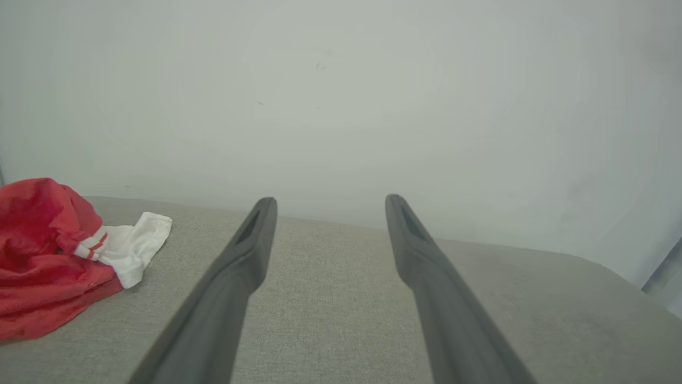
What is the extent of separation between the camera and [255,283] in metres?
0.08

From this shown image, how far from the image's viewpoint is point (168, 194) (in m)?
0.61

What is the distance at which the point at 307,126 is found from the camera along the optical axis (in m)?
0.58

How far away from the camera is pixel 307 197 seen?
0.65m

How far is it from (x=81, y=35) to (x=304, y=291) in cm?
59.6

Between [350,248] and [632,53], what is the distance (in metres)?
0.79

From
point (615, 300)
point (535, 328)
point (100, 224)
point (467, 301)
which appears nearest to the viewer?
point (467, 301)

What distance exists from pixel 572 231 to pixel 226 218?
926mm

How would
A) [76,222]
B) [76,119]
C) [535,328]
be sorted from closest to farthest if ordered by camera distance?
[76,222], [535,328], [76,119]

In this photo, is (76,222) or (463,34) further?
(463,34)

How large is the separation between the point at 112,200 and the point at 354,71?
48.1 centimetres

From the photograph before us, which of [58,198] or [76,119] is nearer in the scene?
[58,198]

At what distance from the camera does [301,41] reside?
20.09 inches

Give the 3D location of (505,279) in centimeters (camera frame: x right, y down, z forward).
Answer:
(25.8, 13.7, 42.9)

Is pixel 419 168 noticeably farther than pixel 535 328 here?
Yes

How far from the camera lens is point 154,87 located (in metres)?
0.52

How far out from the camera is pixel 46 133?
53.1 cm

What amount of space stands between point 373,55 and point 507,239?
0.61 meters

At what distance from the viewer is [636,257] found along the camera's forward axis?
0.87m

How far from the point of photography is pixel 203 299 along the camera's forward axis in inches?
2.57

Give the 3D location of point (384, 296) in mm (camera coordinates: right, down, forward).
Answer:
(53, 127, 339)

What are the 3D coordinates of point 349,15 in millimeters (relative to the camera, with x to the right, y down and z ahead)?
(15, -328, 500)

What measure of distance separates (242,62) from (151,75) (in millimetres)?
172
